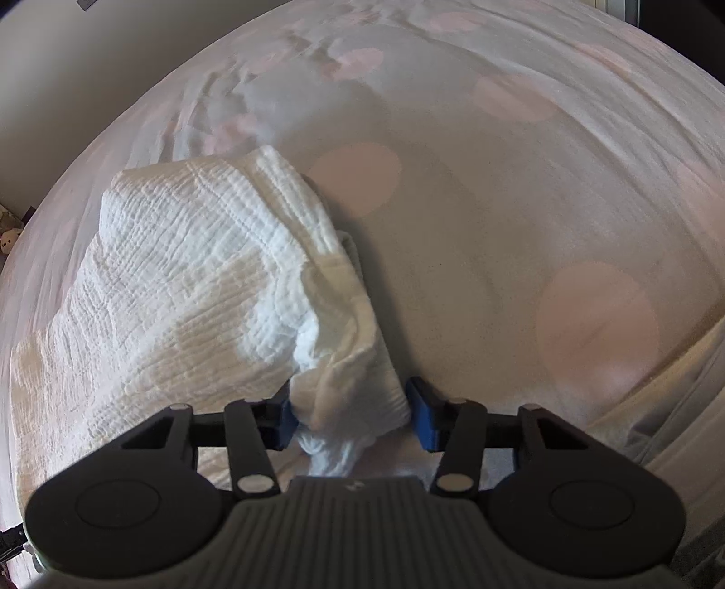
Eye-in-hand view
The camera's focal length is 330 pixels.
the surface at <210, 364> further than 3 inches from cam
Answer: yep
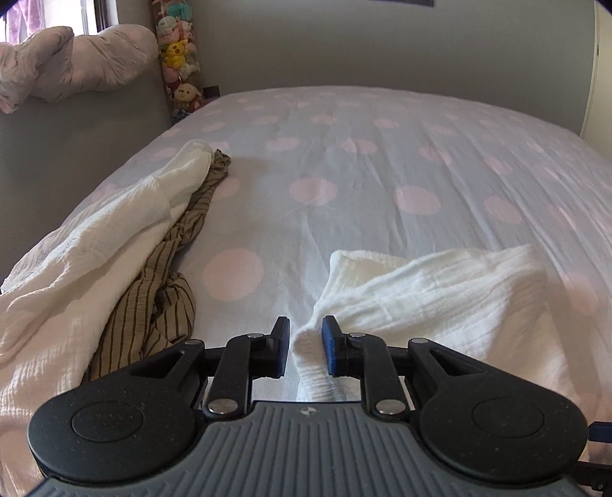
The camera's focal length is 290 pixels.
the surface at <489, 105> further than 16 inches from cam
Answer: yep
